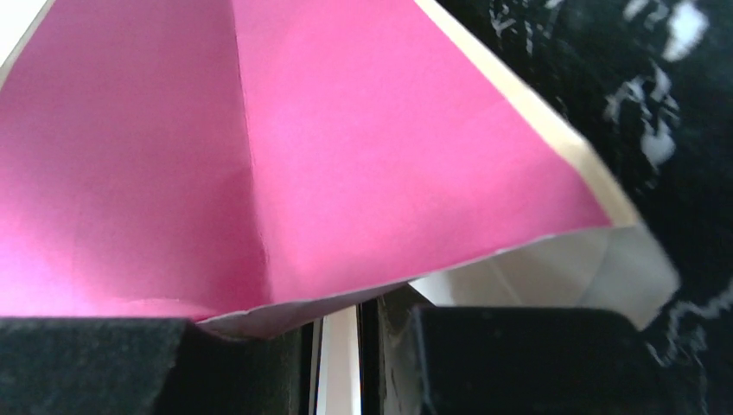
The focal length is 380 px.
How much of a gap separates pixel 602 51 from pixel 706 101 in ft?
0.08

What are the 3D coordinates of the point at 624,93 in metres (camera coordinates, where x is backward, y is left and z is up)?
(-0.082, -0.057, 0.026)

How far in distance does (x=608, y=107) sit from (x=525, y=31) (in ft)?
0.11

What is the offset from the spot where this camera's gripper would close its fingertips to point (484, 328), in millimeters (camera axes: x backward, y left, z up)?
(116, -19, 7)

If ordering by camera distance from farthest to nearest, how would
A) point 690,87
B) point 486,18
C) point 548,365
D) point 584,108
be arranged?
point 486,18 > point 584,108 > point 690,87 > point 548,365

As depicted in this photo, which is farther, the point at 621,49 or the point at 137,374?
the point at 621,49

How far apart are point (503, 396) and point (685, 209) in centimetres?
7.3

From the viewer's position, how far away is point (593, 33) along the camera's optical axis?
8.4cm

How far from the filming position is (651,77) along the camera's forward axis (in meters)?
0.07

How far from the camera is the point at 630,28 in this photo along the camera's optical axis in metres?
0.08

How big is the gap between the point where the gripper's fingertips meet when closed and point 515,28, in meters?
0.10

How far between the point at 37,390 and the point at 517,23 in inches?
4.79

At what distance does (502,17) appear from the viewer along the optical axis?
109mm

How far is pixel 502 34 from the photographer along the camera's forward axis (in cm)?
11.1

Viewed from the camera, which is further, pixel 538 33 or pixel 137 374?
pixel 538 33

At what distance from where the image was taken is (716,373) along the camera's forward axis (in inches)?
3.14

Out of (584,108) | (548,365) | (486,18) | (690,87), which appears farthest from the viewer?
(486,18)

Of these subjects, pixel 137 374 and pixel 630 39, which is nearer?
pixel 137 374

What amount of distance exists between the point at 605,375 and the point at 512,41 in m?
0.10

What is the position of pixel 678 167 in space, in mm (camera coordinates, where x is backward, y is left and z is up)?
(-75, -63, 9)

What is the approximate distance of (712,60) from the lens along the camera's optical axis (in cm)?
6.5

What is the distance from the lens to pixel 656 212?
8.2 centimetres

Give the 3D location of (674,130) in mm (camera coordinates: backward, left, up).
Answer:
(-74, -61, 16)

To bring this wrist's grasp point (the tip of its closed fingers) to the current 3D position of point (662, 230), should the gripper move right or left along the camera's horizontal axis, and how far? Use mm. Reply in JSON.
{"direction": "right", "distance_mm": 73}

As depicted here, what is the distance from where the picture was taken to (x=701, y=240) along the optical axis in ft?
0.25
